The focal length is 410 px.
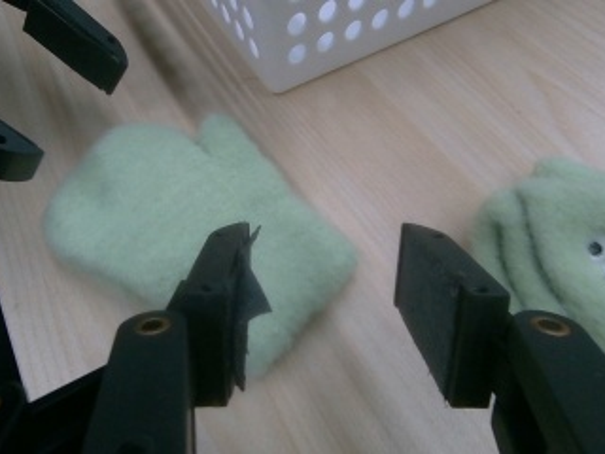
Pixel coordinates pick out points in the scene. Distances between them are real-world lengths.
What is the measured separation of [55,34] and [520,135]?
0.665 ft

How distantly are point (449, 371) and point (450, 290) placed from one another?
0.049 feet

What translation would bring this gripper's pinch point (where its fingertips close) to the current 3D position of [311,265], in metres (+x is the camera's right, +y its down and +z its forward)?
(-0.001, 0.007, 0.036)

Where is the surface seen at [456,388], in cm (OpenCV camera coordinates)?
(2.8, 3.0, 7.6)

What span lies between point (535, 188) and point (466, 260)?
0.264ft

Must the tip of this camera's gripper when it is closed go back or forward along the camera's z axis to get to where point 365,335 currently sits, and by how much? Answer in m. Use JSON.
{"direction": "forward", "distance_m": 0.035}

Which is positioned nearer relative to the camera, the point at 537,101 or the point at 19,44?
the point at 537,101

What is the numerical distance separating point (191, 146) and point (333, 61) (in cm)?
8.3

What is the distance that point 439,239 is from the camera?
3.61 inches

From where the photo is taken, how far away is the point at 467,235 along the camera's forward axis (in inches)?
6.55

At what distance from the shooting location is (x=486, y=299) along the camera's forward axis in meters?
0.07

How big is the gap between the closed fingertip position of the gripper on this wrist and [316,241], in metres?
0.04

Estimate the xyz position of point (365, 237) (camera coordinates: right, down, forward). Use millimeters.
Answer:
(25, 4, 166)

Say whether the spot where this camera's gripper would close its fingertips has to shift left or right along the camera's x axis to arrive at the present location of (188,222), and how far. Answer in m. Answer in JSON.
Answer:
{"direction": "left", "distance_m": 0.044}

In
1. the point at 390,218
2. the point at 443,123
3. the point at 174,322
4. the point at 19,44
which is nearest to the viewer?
the point at 174,322

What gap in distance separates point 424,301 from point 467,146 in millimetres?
123

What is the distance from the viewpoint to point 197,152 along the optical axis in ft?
0.54

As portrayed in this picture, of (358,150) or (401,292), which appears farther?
(358,150)

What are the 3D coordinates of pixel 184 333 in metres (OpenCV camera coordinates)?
(-0.018, 0.016, 0.062)

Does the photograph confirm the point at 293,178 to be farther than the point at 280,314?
Yes

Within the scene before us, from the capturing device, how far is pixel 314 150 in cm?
18.7

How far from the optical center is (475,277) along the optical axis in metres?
0.08

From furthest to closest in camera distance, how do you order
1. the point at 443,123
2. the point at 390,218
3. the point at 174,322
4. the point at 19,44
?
the point at 19,44
the point at 443,123
the point at 390,218
the point at 174,322

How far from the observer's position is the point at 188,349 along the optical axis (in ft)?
0.20

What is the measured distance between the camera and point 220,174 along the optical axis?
16.0 centimetres

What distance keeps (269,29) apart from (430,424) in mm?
158

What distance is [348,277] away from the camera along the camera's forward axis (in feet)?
0.51
